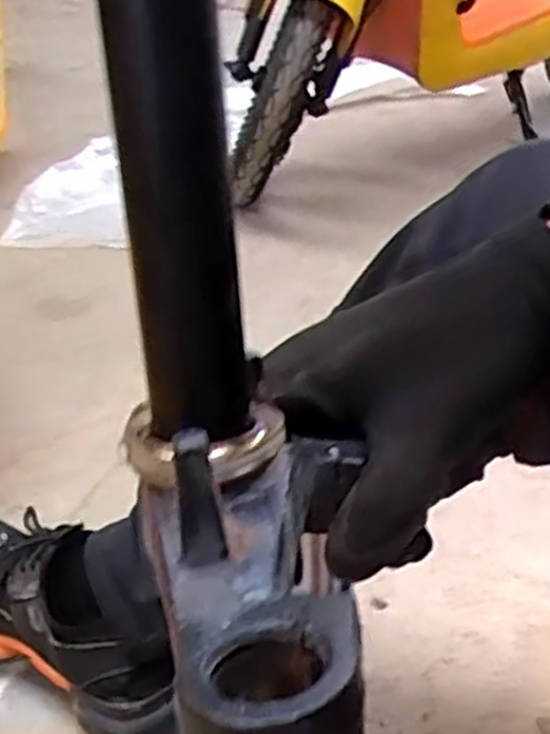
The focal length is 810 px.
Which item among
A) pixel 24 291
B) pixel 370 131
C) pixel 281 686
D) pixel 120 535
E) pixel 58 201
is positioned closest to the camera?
pixel 281 686

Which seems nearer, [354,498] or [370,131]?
[354,498]

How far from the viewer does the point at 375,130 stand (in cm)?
184.9

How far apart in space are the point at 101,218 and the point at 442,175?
2.469 feet

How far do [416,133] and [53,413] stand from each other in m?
1.244

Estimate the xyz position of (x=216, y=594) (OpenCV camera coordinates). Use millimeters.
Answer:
(-14, 55, 191)

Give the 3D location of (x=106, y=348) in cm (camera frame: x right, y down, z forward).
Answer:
(-22.1, -2.1, 107.8)

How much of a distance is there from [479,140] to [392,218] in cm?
44.6

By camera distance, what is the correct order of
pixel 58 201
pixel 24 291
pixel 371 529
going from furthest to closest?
pixel 58 201
pixel 24 291
pixel 371 529

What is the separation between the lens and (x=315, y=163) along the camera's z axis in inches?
64.39

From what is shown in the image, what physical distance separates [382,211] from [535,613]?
1.046 meters

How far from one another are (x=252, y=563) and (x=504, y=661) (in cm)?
51.8

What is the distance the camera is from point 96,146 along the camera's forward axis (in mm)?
1655

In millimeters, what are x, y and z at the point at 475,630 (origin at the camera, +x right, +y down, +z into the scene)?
(168, 221, 660)

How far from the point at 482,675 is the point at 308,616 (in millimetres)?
506

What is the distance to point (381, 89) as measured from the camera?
212.4cm

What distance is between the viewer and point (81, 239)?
52.55 inches

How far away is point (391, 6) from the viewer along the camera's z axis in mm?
1423

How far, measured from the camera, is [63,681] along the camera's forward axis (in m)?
0.555

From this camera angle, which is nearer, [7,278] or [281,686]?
[281,686]

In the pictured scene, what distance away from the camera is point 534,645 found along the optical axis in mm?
653

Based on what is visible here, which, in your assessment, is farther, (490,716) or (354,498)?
(490,716)

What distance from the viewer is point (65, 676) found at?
1.800ft
